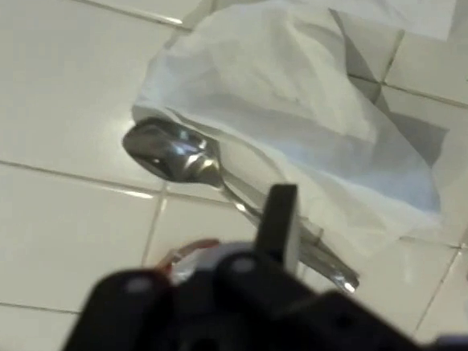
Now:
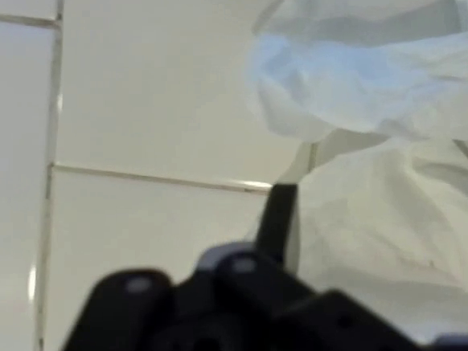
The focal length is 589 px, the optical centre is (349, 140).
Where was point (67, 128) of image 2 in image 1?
out of view
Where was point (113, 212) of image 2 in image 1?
[45, 21]
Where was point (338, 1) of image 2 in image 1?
out of view
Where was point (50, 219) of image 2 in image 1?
out of view
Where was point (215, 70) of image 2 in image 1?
out of view
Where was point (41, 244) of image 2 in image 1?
out of view
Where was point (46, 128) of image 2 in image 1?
out of view
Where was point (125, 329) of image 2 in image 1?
on the gripper
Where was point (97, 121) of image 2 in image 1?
out of view
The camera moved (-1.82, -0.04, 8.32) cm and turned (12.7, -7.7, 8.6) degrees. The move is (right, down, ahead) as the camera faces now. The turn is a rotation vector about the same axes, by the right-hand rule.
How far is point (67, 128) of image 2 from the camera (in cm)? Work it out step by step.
In image 1: out of view, so can't triangulate
Depth ≈ 25.4 cm
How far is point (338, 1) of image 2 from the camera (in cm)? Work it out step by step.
In image 1: out of view, so can't triangulate
Depth ≈ 24.9 cm
